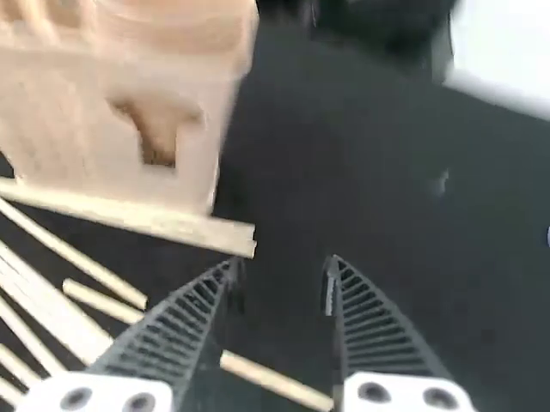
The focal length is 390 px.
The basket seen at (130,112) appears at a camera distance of 0.212 m.
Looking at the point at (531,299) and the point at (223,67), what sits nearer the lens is the point at (223,67).
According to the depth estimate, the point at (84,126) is 0.224 m from the camera.
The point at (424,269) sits 0.321 m from the camera.
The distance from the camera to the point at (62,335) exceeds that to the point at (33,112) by 0.036 m.
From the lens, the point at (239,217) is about 0.311 m away.
